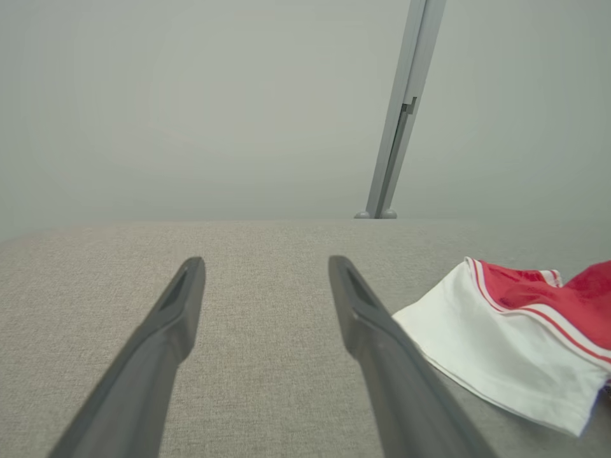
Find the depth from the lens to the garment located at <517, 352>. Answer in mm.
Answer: Approximately 224mm
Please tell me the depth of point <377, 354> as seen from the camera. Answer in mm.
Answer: Approximately 71mm
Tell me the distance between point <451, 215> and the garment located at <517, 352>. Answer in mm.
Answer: Approximately 690mm
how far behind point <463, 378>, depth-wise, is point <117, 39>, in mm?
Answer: Approximately 302mm
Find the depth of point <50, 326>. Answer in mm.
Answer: Approximately 237mm
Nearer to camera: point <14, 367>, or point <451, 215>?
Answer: Point <14, 367>
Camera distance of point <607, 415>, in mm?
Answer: Approximately 219mm
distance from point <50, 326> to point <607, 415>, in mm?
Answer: Approximately 431mm
